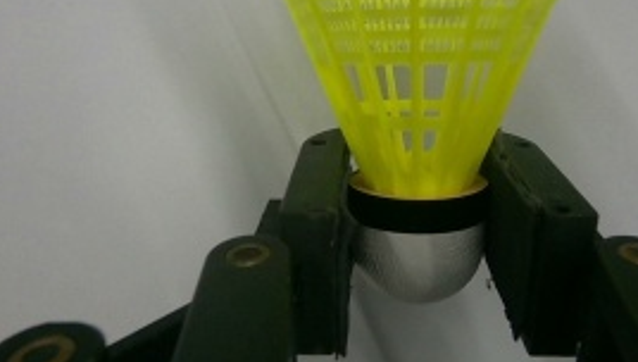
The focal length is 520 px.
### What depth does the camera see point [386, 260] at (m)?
0.080 m.

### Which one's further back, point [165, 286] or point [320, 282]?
Point [165, 286].

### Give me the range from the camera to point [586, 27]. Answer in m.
0.135 m.

